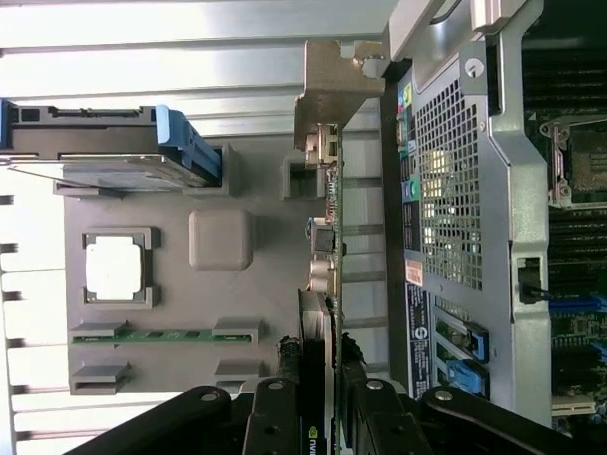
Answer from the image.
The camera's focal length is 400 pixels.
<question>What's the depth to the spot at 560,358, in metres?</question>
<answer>About 0.321 metres</answer>
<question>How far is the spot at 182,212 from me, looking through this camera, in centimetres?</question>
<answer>About 32.2 centimetres</answer>
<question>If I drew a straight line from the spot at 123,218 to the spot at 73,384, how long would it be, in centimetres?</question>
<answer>About 13.4 centimetres</answer>
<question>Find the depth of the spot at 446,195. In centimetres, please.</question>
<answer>About 23.5 centimetres</answer>
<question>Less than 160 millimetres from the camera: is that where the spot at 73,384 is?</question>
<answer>No</answer>
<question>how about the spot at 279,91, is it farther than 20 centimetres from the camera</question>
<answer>Yes</answer>
